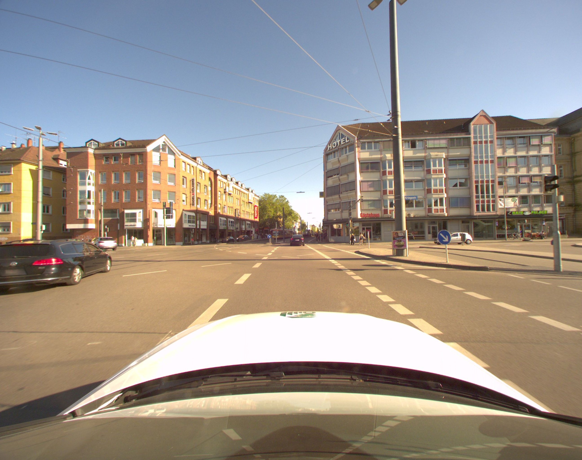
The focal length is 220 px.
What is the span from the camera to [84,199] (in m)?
37.1

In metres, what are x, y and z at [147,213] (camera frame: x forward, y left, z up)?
(37.41, 25.34, 2.59)

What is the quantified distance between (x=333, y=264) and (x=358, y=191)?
26.4 metres

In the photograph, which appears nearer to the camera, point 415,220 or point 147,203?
point 415,220

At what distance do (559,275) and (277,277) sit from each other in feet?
28.5

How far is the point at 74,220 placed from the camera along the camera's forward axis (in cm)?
3691

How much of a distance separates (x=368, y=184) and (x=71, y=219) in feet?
163

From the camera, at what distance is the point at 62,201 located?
4305 cm

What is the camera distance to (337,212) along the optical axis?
3737 cm

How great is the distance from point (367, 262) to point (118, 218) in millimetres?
43565

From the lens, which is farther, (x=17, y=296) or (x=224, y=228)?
(x=224, y=228)

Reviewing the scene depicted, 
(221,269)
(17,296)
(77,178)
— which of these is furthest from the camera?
(77,178)

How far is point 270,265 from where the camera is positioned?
10060 mm

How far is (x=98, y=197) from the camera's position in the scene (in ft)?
124

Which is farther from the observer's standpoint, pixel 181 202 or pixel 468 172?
pixel 181 202

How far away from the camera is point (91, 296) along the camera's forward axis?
5.67 meters

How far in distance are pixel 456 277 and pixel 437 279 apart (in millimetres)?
659

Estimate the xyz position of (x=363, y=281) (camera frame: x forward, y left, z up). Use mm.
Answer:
(6349, -2000, -1523)

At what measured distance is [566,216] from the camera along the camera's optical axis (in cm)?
3444

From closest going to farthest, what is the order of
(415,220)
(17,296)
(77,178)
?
(17,296), (415,220), (77,178)

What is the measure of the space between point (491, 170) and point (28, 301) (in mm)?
46574

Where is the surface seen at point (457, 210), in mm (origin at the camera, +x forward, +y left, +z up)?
(33460, -24888, 2718)

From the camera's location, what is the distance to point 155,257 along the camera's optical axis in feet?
55.5
